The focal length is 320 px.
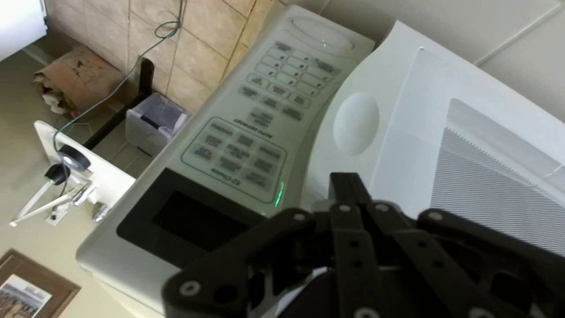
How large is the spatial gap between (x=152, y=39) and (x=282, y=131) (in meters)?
1.953

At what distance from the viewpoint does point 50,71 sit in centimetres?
205.4

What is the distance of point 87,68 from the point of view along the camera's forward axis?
2.179 meters

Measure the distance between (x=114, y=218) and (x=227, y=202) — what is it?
0.207 feet

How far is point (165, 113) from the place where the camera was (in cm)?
223.8

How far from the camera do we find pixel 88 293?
212.4 cm

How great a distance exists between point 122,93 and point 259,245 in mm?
2518

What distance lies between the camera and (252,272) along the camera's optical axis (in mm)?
96

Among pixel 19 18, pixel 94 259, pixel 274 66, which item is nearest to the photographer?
pixel 94 259

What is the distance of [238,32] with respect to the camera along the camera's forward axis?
1.607 m

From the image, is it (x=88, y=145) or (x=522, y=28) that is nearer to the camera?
(x=522, y=28)

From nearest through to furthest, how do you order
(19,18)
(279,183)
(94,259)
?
(94,259) < (279,183) < (19,18)

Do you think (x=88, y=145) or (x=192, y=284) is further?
(x=88, y=145)

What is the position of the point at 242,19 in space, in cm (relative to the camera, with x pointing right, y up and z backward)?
(-19.8, 66.9, -153.6)

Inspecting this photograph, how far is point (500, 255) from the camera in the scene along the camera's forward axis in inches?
3.95

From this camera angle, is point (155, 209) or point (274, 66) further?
point (274, 66)

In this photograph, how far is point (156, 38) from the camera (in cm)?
188.4

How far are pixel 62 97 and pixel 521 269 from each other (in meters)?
2.563

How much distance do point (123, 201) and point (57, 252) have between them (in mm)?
2453

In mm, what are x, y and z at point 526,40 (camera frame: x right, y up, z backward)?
(213, 105, -286)

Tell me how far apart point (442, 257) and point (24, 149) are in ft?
9.031

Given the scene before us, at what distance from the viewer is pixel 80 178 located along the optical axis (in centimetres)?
187.2

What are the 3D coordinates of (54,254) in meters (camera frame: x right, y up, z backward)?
(-1.500, -0.615, -2.112)
